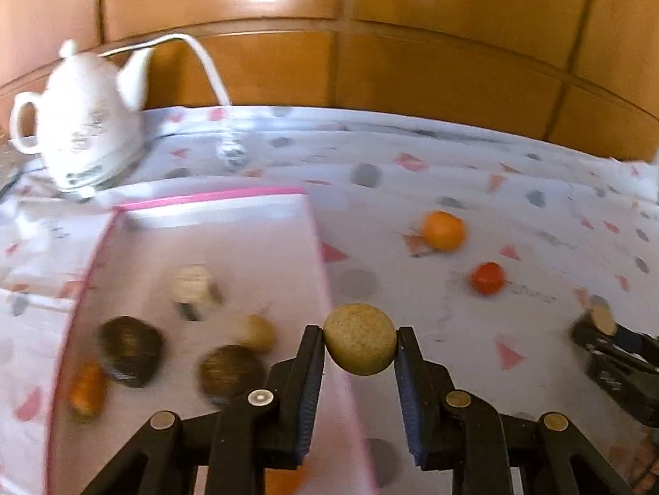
If the two objects were actually the same size, which would look bigger in the image, the yellow-green fruit seen at (358, 330) or the red tomato-like fruit seen at (488, 278)?
(A) the yellow-green fruit
(B) the red tomato-like fruit
(A) the yellow-green fruit

If a finger tracing straight across the picture must touch the yellow-green fruit seen at (358, 330) before the red tomato-like fruit seen at (488, 278), does it start from the left or right?
(A) left
(B) right
(A) left

To stop the yellow-green fruit seen at (358, 330) from being pushed sideways into the red tomato-like fruit seen at (488, 278), which side of the yellow-green fruit seen at (358, 330) should a stopper go on, right or left, as the camera sees it?
(A) left
(B) right
(B) right

